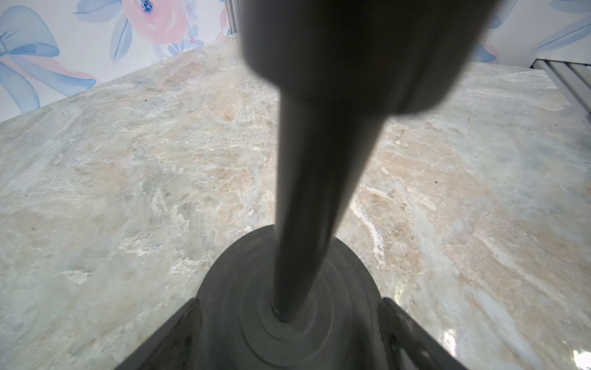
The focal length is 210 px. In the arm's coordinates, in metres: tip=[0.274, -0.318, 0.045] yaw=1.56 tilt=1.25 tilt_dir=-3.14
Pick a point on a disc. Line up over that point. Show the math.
Disc: at (331, 338)
Spot straight below the gripper: (292, 312)
Error right in the picture ≈ 0.019 m
Error up in the picture ≈ -0.008 m
Picture right, in the arm's axes = (cos(yaw), sin(yaw)) = (cos(1.56), sin(1.56)) = (0.011, 1.000)
Picture up, in the arm's axes = (-sin(yaw), cos(yaw)) = (-1.000, 0.011)
Move = error right × picture right + error up × picture up = 0.019 × (0.011, 1.000) + (-0.008) × (-1.000, 0.011) = (0.008, 0.019) m
Goal = tip + move = (0.274, -0.318) + (0.008, 0.019) = (0.282, -0.299) m
Length of the move = √(0.008² + 0.019²) = 0.021 m
Lined up before moving (within 0.02 m)? 0.021 ≥ 0.02, so no
